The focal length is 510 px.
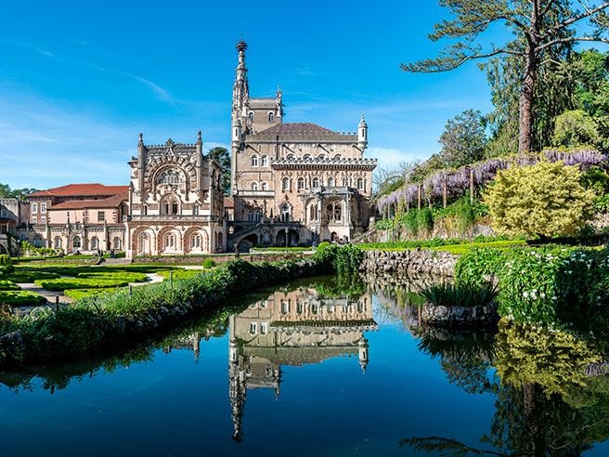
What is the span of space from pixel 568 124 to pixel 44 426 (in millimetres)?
35415

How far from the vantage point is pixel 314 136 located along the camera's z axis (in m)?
60.7

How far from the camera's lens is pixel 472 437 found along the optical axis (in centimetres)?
650

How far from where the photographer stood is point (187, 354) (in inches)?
427

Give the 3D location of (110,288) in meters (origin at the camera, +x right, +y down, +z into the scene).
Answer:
(-7.35, 2.26, 18.92)

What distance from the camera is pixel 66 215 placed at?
54410 millimetres

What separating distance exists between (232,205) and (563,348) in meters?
48.7

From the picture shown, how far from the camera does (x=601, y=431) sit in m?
6.48

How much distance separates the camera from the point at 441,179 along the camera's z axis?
37.4 m

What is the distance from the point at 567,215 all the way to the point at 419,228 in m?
16.5

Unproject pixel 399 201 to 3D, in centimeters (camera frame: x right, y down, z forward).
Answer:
(774, -224, 4216)

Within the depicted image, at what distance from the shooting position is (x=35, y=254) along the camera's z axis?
50734mm

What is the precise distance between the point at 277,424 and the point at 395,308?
35.3 ft

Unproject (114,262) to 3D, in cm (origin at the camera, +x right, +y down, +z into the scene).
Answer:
(-1451, 259, 3828)

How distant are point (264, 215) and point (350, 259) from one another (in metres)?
25.6

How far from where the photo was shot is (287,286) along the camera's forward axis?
2494 centimetres

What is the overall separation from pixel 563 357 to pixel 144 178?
42714 mm

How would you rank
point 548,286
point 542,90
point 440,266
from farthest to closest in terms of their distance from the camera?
1. point 542,90
2. point 440,266
3. point 548,286

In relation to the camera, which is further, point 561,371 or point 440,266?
point 440,266

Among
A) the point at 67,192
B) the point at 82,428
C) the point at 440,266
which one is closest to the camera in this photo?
the point at 82,428

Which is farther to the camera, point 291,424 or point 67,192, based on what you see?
point 67,192

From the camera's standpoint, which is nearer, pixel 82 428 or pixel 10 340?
pixel 82 428

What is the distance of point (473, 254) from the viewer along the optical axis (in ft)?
58.6
